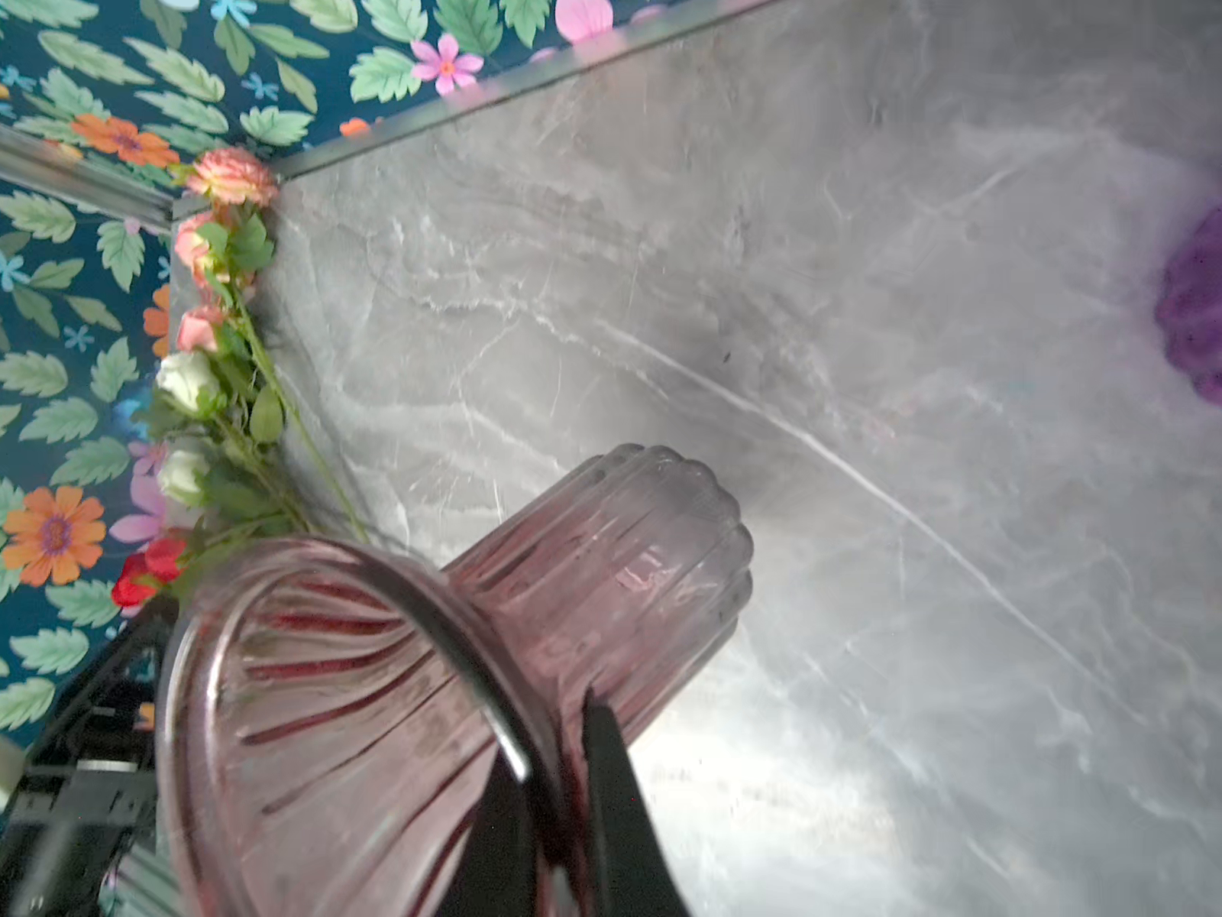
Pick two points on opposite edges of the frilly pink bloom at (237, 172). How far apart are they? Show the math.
Real size ≈ 5.4 cm
Opposite edges: (225, 203), (247, 151)
Apparent size = √((247 - 225)² + (203 - 151)²) = 56 px
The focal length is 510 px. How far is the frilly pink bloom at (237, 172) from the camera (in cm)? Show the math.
Distance from the camera = focal length · real size / apparent size = 510 · 5.4 / 56 = 49.2 cm
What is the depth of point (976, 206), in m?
0.275
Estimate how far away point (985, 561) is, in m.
0.267
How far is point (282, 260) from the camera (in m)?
0.537
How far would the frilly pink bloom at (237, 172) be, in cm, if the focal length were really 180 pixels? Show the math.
Distance from the camera = focal length · real size / apparent size = 180 · 5.4 / 56 = 17.4 cm
